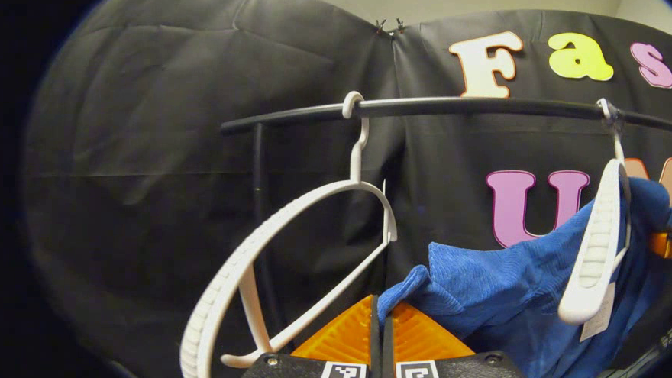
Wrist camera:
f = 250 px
pixel column 333, row 173 depth from viewpoint	25.4 inches.
depth to pixel column 315, row 56	24.9 inches.
measured depth of pixel column 403, row 122	32.9 inches.
distant one of pixel column 218, row 98, pixel column 338, row 50	Pixel column 338, row 50.
spatial distance pixel column 403, row 122 to pixel column 442, row 50	15.3 inches.
camera depth of pixel column 442, row 50	29.3 inches.
